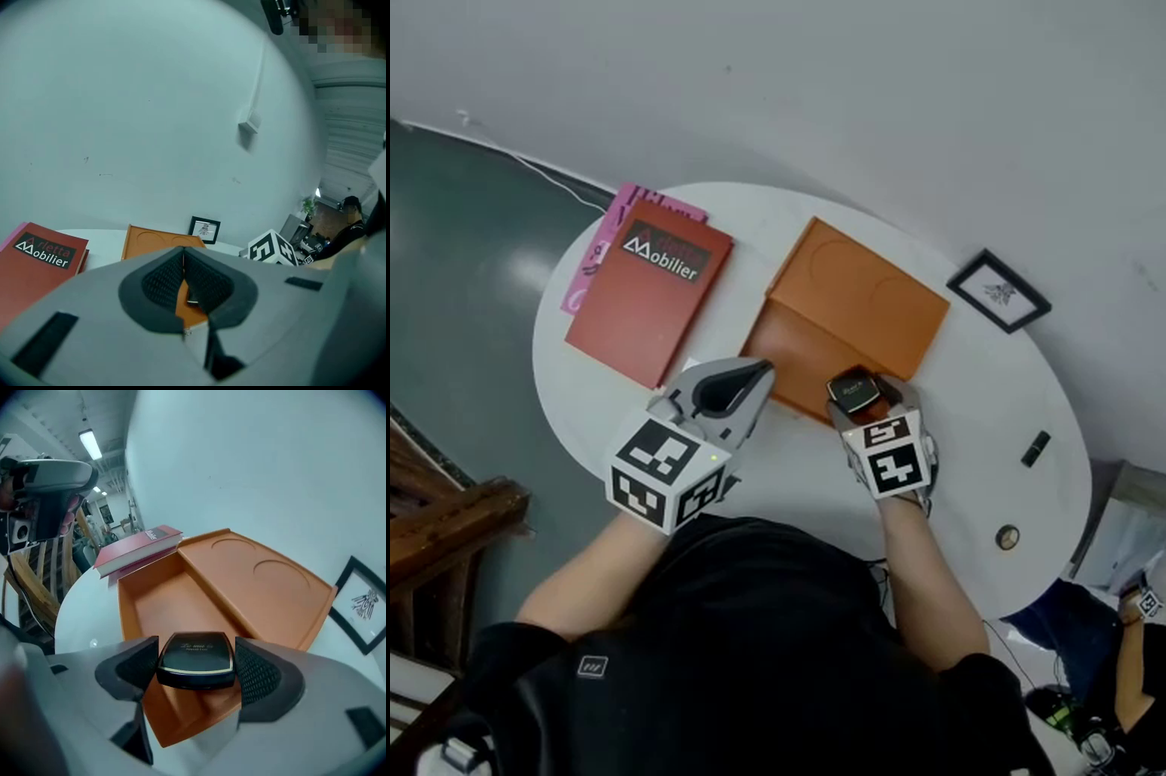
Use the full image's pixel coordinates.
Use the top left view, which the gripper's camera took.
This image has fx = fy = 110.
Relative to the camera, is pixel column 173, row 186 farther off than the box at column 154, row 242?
Yes

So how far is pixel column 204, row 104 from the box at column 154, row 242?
About 48.8cm apart.

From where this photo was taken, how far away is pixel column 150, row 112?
Depth: 29.8cm.

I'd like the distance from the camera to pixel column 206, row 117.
Depth: 37.2cm.

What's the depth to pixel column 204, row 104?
Somewhere near 35.1cm.

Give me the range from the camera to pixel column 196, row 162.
Looks like 41.6cm.

